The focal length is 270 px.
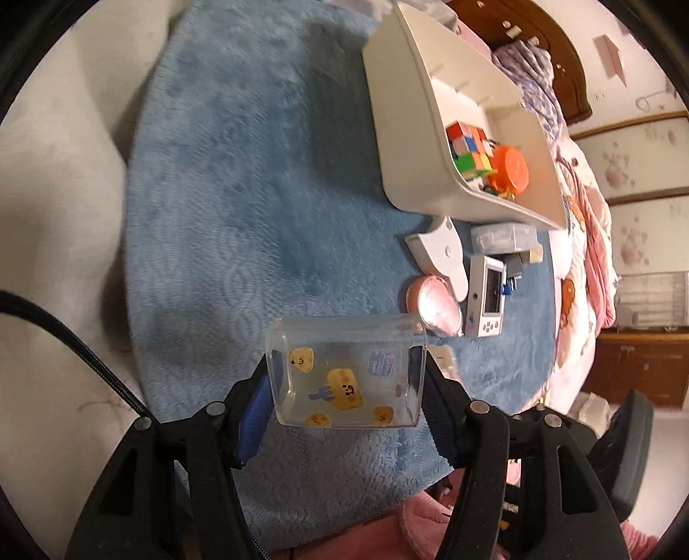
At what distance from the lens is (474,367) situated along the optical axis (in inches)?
11.48

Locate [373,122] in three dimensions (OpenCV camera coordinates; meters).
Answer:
(0.028, -0.167, 0.229)

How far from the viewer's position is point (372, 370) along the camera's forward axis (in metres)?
0.10

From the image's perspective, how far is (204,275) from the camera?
0.16m

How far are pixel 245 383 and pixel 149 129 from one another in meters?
0.20

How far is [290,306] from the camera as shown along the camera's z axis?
0.19 metres

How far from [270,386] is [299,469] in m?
0.15

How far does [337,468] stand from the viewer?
19.9 centimetres

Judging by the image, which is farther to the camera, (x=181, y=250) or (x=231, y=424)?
(x=181, y=250)

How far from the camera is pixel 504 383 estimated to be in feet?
1.09

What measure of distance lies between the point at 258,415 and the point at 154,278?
126mm

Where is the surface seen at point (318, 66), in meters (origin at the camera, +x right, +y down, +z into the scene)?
(-0.028, -0.228, 0.200)

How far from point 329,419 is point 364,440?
5.73 inches

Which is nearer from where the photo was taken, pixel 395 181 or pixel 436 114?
pixel 436 114

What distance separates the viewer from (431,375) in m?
0.09

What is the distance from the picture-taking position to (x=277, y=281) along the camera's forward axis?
0.18 metres

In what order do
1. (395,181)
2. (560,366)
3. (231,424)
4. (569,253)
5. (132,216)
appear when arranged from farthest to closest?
(560,366), (569,253), (395,181), (132,216), (231,424)

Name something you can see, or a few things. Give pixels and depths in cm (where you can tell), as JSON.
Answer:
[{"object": "blue rug", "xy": [259, 194], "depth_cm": 17.8}, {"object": "clear plastic box", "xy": [347, 373]}, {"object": "puzzle cube", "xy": [470, 149], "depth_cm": 21.9}, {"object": "white storage bin", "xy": [405, 142], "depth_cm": 18.5}, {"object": "orange lid", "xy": [515, 168], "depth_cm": 29.4}]
